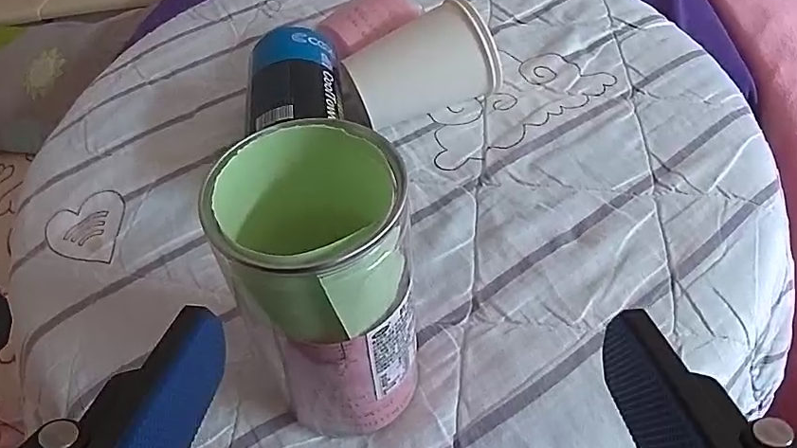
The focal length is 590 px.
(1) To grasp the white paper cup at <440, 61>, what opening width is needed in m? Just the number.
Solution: 0.061
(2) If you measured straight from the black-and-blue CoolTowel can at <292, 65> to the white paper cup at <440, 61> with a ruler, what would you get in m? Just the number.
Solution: 0.095
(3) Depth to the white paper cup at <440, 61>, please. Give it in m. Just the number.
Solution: 0.376
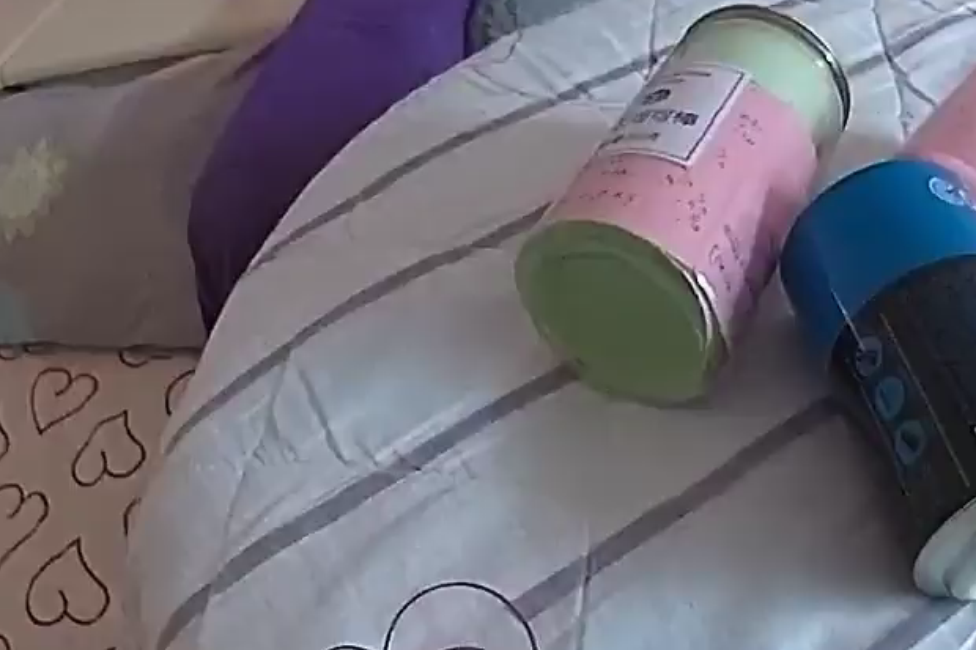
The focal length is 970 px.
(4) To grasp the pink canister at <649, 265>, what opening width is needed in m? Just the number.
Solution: 0.059
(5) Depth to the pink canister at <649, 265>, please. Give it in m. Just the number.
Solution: 0.250
